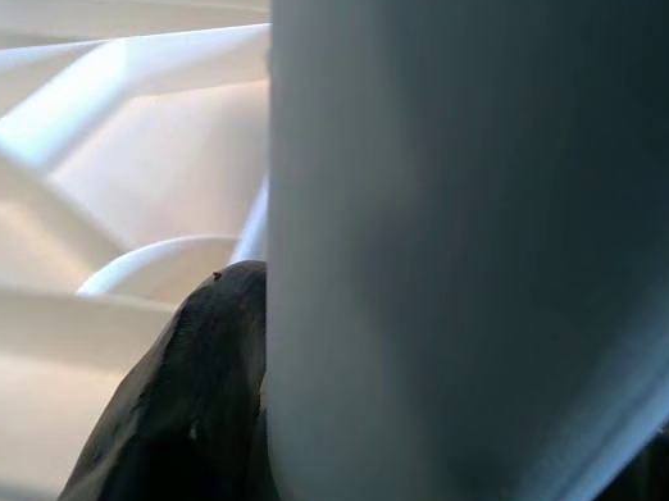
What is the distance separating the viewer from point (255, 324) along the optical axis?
7.1 centimetres

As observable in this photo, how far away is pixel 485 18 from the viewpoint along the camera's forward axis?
4.5cm

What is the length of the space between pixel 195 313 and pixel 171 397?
0.043 feet

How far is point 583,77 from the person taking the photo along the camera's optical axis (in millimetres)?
43

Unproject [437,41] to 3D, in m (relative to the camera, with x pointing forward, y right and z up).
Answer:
(0.048, 0.010, 0.020)

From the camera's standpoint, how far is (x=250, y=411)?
68 mm

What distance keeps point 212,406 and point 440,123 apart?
4.0cm

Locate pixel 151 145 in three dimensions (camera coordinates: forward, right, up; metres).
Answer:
(0.203, -0.073, 0.042)

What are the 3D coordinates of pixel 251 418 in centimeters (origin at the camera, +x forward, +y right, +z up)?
(6.8, -1.1, -2.2)

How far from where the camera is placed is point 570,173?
4.6cm

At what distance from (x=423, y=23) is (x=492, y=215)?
2.0 cm

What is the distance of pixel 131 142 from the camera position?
0.669 ft

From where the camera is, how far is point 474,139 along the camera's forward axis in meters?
0.048

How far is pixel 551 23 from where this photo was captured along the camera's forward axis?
0.139 ft

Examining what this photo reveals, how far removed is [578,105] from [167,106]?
21.5cm

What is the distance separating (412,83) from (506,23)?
1.0 cm

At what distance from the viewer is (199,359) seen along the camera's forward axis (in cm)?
6.2

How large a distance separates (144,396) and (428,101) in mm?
45
